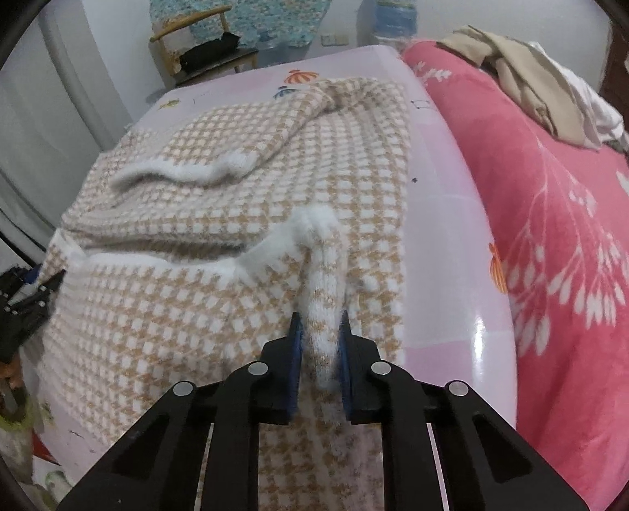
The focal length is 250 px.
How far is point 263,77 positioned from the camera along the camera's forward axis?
0.371m

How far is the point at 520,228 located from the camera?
137mm

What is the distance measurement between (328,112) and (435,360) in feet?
0.712

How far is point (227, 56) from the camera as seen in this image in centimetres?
85.3

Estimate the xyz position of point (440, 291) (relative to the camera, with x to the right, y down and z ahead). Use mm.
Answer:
(71, 20, 129)

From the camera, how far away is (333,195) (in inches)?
5.60

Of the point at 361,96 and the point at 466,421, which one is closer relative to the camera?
the point at 466,421

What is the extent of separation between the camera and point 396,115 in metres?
0.174

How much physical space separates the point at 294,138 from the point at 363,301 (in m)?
0.148

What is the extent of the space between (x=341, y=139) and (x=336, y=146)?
0.46 inches

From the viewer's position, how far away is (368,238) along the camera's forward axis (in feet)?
0.416

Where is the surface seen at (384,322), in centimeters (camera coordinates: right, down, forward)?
(3.1, 2.9, 10.6)

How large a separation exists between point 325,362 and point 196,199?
141 mm

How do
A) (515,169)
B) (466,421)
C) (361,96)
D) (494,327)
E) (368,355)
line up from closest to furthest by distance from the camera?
(466,421)
(368,355)
(494,327)
(515,169)
(361,96)

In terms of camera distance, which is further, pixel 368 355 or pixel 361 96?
pixel 361 96

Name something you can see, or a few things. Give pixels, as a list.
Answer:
- pink-red floral blanket (560, 196)

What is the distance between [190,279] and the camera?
0.140 m

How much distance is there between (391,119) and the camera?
0.173 meters
